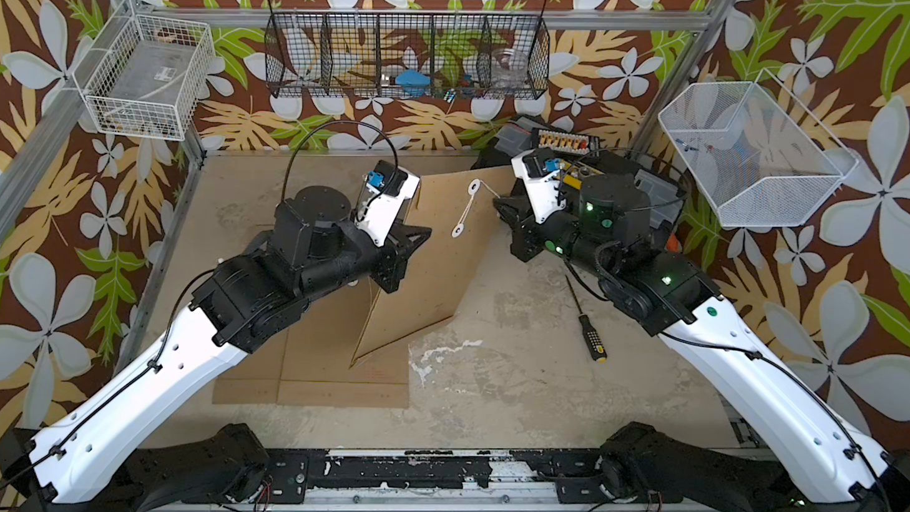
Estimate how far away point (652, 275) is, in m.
0.484
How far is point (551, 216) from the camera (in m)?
0.596
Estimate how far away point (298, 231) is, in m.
0.418
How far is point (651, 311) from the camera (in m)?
0.477
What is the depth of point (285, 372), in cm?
86.4
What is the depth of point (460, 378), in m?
0.863
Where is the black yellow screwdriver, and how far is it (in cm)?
(595, 342), 88.2 cm
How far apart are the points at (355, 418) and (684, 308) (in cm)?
58.8
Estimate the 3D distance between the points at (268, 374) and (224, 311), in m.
0.491
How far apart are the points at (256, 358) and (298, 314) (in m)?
0.487
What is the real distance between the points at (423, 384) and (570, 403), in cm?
27.0
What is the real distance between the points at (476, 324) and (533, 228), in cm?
40.0
